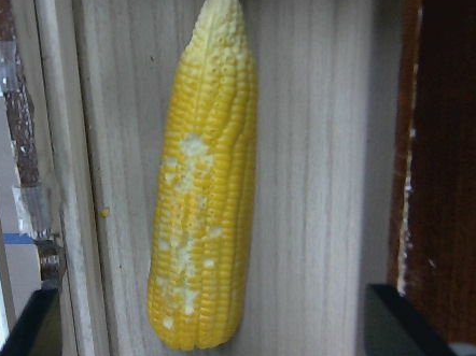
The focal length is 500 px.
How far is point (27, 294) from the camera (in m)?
0.421
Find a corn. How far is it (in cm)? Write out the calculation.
Pixel: (206, 182)
Edges: (161, 163), (254, 172)
Apparent span = √((254 − 161)² + (172 − 163)²) = 93 px
Physical span ≈ 4.6 cm
Depth = focal length × physical span / apparent span = 500 × 4.6 / 93 = 24.7 cm
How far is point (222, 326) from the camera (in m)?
0.254
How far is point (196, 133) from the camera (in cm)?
23.4
